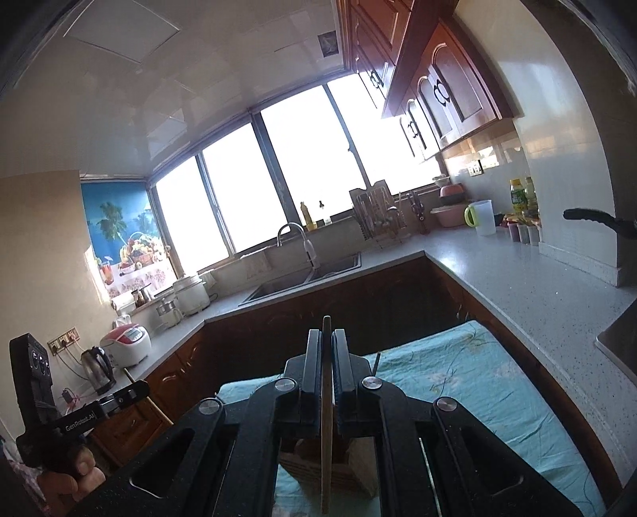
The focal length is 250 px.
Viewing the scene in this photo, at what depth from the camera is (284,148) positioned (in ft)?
5.972

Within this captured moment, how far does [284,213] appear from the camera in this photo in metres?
1.944

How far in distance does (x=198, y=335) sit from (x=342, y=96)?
2099 millimetres

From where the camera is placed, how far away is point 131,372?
0.905m

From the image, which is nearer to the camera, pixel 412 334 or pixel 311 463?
pixel 311 463

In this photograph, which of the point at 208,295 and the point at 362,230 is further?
the point at 208,295

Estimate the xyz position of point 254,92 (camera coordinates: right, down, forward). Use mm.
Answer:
(-551, -1432, 1504)

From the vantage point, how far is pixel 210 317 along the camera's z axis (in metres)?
1.464

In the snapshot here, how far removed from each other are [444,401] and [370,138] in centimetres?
201.0

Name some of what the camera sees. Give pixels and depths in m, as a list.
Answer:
- wooden holder [359, 473]: 0.222 m

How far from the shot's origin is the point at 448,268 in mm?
819

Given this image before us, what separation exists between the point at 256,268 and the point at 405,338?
1222mm

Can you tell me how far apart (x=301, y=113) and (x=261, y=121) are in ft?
1.160

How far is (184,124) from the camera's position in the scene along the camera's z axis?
148.9cm

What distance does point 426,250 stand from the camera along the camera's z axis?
3.687 feet

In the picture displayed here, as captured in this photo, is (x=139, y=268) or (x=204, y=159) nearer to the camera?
(x=139, y=268)

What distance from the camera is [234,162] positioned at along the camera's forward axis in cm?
190.1

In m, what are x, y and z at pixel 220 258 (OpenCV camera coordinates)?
(-0.946, -0.135, 2.119)
